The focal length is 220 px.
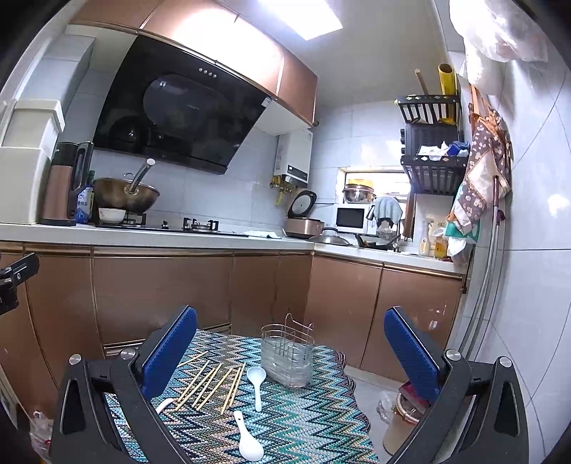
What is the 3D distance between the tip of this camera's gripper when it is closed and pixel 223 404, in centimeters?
42.0

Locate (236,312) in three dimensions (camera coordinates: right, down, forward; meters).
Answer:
(-0.242, 0.309, 0.925)

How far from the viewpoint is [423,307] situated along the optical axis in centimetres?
93.3

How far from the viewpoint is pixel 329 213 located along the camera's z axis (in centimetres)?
190.5

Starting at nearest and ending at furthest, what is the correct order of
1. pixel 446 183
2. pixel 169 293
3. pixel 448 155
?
1. pixel 169 293
2. pixel 448 155
3. pixel 446 183

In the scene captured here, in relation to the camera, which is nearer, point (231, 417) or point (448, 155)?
point (231, 417)

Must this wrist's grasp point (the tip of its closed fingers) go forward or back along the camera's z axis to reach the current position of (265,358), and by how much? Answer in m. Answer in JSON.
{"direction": "forward", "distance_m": 0.383}

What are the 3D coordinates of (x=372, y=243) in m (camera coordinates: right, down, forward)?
(0.594, 0.004, 1.532)

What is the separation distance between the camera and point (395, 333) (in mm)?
100

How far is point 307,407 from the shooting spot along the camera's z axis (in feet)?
1.31

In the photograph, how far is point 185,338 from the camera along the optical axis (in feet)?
0.33

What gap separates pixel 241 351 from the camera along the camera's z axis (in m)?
0.61

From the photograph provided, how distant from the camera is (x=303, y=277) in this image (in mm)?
1310

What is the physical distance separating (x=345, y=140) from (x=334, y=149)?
0.442ft

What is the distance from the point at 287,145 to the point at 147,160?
4.503 feet

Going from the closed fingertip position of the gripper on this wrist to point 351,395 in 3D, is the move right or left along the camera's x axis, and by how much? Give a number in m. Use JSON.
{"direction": "right", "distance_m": 0.151}

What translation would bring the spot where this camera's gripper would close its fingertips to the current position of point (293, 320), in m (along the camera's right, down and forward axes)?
(0.019, 0.433, 1.152)

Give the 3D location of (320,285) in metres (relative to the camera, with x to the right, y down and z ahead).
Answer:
(0.182, 0.254, 1.312)

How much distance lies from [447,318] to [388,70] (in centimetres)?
171.2

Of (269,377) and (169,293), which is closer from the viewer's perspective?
(269,377)

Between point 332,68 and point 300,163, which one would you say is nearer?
point 332,68

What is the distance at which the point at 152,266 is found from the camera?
61.4 cm

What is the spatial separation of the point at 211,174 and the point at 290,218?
78.3 centimetres

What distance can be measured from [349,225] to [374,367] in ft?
3.61

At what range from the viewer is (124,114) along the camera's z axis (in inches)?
26.19

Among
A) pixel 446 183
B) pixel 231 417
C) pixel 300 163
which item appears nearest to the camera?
pixel 231 417

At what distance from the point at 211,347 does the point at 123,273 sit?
0.36 meters
